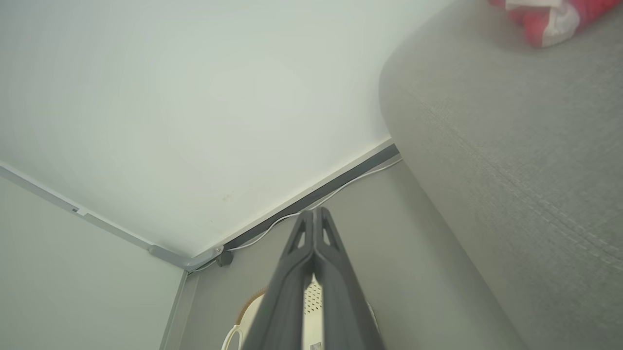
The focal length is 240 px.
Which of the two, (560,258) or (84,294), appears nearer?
(560,258)

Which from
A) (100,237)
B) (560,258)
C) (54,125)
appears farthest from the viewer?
(100,237)

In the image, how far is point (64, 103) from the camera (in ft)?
1.826

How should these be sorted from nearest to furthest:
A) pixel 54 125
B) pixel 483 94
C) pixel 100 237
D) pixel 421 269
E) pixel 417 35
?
pixel 483 94 → pixel 417 35 → pixel 421 269 → pixel 54 125 → pixel 100 237

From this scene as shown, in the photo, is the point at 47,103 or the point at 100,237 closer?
the point at 47,103

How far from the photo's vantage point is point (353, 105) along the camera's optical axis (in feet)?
2.140

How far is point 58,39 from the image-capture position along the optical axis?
472 millimetres

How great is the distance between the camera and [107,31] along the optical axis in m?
0.479

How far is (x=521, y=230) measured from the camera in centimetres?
17.0

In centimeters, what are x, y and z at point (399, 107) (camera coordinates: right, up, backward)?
(14.2, 10.9, -37.1)

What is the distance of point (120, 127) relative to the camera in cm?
61.4

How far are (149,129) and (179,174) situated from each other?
0.162m

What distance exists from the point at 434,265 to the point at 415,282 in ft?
0.170

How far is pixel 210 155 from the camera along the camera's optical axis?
2.303ft

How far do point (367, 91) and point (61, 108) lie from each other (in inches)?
30.51

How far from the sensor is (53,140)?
0.611 meters

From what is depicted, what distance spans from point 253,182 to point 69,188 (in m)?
0.562

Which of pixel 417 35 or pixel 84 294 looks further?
pixel 84 294

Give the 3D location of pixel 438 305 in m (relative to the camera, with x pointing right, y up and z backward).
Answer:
(0.238, -0.237, -0.430)

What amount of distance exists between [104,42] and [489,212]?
0.735m

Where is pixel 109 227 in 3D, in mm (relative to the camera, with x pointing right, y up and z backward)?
(-681, -174, -796)

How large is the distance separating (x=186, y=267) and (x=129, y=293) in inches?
8.19

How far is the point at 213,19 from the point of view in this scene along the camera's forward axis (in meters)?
0.491
